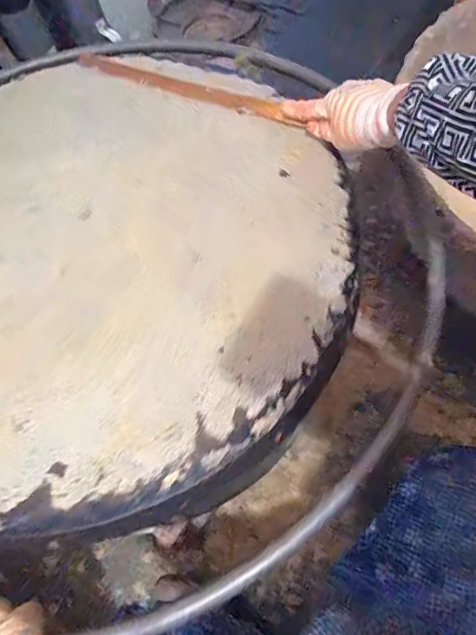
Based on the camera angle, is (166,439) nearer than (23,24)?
Yes

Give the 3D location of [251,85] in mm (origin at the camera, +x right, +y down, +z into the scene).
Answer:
(19, -321, 593)

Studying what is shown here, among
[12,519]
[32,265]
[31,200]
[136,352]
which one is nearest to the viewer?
[12,519]

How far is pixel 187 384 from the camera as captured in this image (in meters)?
0.399

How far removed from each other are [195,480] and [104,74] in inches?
23.14

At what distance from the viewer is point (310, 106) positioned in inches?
19.99

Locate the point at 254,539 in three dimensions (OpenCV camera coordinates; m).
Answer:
(0.030, 0.420, 0.809)

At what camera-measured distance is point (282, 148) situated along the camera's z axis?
532 millimetres

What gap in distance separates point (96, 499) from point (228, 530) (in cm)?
54.5

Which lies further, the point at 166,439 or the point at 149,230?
the point at 149,230

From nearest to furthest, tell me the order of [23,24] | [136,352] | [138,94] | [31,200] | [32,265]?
[136,352]
[32,265]
[31,200]
[138,94]
[23,24]

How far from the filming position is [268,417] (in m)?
0.377

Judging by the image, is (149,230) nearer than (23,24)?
Yes

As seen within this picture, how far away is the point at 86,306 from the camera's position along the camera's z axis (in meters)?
0.451

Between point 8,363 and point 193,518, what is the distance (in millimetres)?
553

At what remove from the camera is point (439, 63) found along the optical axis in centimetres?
39.2

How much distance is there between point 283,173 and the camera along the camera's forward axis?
516 millimetres

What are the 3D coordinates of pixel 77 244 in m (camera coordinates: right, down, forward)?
(-0.182, -0.082, 0.484)

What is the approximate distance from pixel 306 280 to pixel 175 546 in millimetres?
635

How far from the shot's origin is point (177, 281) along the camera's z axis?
456mm

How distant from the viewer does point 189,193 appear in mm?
520

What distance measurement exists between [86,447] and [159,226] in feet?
0.834

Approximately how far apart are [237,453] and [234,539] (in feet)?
1.801
